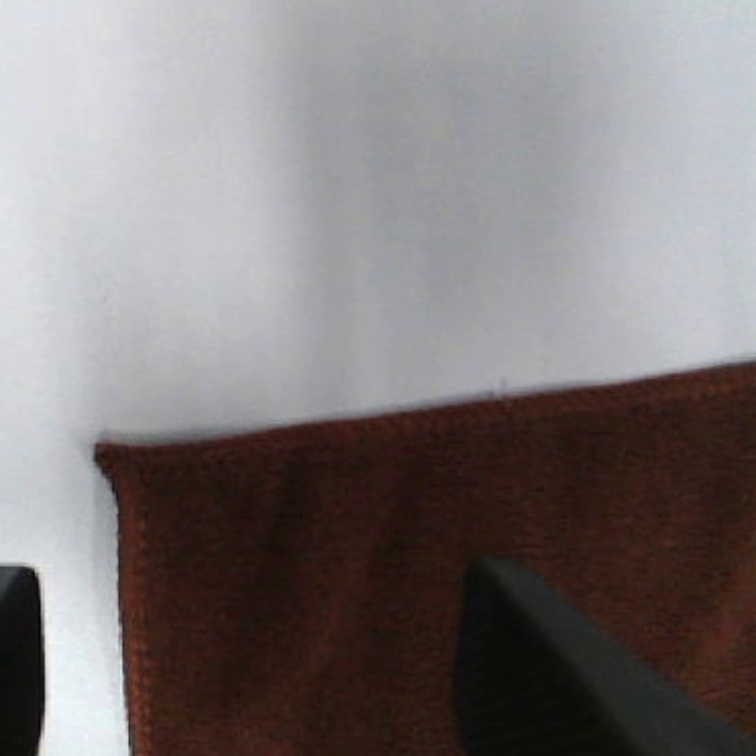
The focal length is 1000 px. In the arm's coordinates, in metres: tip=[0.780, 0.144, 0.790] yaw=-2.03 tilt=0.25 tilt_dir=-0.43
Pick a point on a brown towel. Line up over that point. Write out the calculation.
Brown towel: pixel (714, 508)
Where the gripper would land: (243, 514)
Gap right in the picture ≈ 0.082 m
Gap up in the picture ≈ 0.003 m
Picture right, in the arm's axes = (cos(yaw), sin(yaw)) = (cos(-2.03), sin(-2.03)) = (-0.443, -0.896)
Picture up, in the arm's axes = (-sin(yaw), cos(yaw)) = (0.896, -0.443)
Move = gap right × picture right + gap up × picture up = 0.082 × (-0.443, -0.896) + 0.003 × (0.896, -0.443) = (-0.034, -0.075) m
Goal = tip + move = (0.780, 0.144) + (-0.034, -0.075) = (0.746, 0.069) m
Distance to move = √((-0.034)² + (-0.075)²) = 0.082 m
Lined up before moving (within 0.02 m)? 0.082 ≥ 0.02, so no
